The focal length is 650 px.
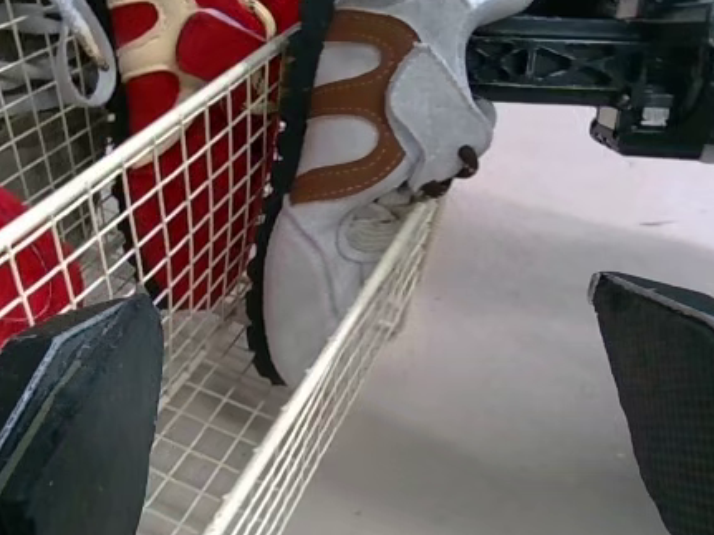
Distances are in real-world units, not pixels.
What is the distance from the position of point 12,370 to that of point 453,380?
25.5 centimetres

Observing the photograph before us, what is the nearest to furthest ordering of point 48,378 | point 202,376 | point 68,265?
point 48,378 → point 68,265 → point 202,376

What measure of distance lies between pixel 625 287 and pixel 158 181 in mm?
160

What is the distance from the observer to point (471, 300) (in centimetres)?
35.0

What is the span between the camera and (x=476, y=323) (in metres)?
0.34

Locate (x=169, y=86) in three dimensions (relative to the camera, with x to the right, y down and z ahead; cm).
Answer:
(-6.3, -6.1, 21.5)

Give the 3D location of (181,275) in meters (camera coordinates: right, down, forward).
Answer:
(-0.069, 0.003, 0.255)

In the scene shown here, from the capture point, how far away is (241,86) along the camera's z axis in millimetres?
217

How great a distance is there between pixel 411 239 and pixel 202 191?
0.08 m

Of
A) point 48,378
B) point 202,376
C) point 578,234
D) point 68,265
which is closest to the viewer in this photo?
point 48,378

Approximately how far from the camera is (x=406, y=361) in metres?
0.31

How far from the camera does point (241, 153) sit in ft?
0.77

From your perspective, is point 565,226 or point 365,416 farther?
point 565,226

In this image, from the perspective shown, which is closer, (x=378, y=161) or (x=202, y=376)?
(x=378, y=161)

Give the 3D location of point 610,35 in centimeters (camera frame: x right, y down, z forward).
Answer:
(7.7, -7.0, 20.1)

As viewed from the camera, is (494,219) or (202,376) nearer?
(202,376)

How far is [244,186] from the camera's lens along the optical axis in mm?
246

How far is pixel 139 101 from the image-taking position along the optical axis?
0.22 metres

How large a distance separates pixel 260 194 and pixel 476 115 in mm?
100

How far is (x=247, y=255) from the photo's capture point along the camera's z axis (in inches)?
10.85

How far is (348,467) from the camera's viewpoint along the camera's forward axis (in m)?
0.26

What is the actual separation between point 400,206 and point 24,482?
6.63 inches

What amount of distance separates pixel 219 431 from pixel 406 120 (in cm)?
14.5
